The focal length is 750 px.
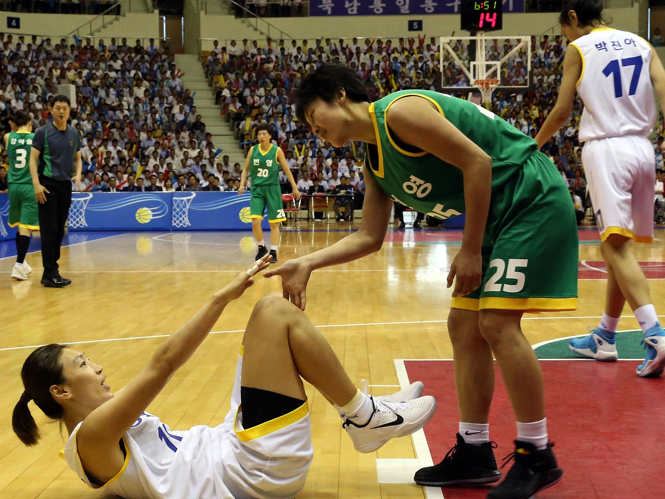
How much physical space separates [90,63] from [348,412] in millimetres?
22978

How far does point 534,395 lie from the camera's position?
2358 mm

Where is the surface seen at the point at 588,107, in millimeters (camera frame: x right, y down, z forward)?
(1370, -762, 4069)

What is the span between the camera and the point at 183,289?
296 inches

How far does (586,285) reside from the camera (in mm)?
7417

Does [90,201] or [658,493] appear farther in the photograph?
[90,201]

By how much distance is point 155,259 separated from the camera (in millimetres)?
10538

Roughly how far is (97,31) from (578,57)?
23732 millimetres

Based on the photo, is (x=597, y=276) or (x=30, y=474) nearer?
(x=30, y=474)

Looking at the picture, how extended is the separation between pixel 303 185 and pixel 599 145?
15.8 meters

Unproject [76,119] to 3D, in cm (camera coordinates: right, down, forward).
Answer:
(-727, -369, 2114)

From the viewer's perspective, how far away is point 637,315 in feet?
12.8

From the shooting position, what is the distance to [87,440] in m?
2.10

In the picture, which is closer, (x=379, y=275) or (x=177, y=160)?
(x=379, y=275)

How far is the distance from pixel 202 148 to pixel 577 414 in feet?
63.3

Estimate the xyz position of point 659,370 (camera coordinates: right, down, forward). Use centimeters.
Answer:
(161, 60, 375)

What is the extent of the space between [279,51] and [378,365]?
22001 millimetres

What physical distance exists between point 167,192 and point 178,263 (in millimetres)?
7173

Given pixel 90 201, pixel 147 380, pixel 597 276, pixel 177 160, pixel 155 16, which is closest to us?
pixel 147 380

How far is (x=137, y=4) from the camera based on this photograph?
25922 mm

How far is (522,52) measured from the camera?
18.2m

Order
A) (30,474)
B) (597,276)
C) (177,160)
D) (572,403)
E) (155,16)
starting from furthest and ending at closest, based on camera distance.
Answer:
(155,16), (177,160), (597,276), (572,403), (30,474)

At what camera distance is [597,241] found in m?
12.7
